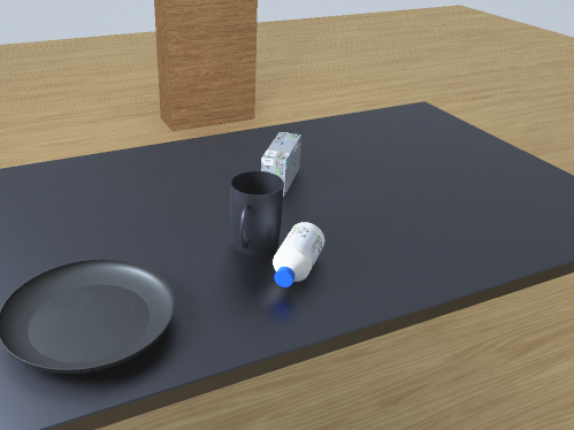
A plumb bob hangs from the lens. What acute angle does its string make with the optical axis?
60°.
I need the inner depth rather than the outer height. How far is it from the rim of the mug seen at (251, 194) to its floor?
4.6 in.
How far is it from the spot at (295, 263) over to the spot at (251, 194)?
5.3 in.
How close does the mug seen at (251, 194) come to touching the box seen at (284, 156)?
5.3 in.
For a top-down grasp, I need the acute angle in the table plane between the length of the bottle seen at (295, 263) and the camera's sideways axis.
72°.
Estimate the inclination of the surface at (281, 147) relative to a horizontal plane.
0°.
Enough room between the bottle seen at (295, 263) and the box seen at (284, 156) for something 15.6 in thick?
Nope.
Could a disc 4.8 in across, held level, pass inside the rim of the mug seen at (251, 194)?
Nope.
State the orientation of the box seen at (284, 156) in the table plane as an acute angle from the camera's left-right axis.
76°.
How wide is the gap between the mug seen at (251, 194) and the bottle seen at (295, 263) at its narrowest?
0.8 in.
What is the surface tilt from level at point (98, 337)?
0°.
